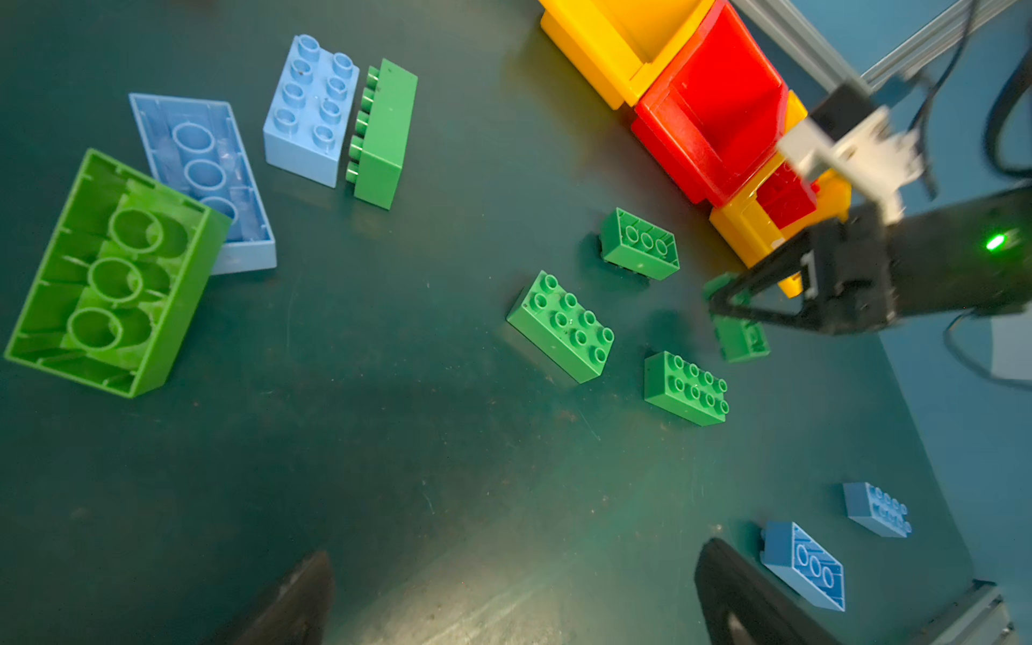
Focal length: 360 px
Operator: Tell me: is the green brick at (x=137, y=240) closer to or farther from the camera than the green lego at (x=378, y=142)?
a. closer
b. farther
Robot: a
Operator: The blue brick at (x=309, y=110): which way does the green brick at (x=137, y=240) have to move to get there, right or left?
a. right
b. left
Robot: a
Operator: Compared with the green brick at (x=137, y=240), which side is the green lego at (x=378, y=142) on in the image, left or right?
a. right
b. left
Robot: a
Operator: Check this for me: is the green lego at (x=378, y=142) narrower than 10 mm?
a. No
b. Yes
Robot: a
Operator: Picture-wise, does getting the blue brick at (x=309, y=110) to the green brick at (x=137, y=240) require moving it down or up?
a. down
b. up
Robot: a
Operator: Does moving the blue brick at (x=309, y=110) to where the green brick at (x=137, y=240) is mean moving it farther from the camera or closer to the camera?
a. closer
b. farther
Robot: a
